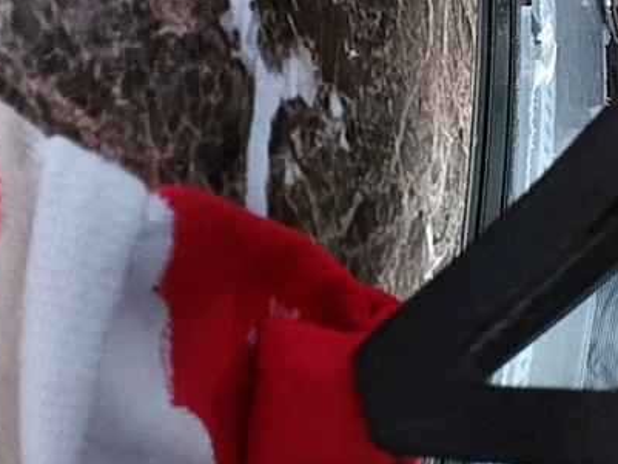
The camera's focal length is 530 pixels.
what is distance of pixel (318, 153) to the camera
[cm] About 9.8 cm from the camera.
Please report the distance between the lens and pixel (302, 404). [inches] Approximately 2.9 in.
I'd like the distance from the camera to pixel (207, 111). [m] It's about 0.075 m away.
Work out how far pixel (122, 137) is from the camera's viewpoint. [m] Close to 0.063 m.
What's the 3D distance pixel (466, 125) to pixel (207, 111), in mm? Just about 109 mm.
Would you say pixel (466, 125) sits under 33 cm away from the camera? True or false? true
